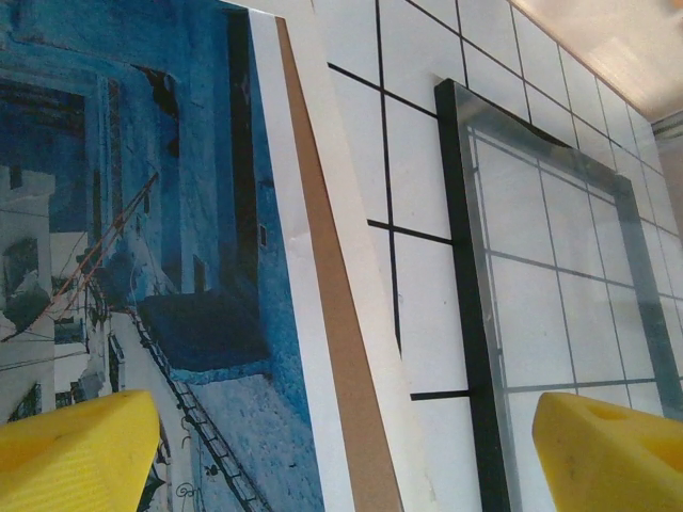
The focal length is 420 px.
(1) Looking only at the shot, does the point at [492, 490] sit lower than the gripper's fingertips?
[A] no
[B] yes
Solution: [B] yes
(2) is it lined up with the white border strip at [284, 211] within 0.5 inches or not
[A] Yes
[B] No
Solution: [B] No
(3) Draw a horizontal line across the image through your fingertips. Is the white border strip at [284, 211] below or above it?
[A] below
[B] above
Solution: [B] above
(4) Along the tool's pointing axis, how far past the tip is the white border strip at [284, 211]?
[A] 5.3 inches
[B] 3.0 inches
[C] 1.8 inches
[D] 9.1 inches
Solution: [A] 5.3 inches
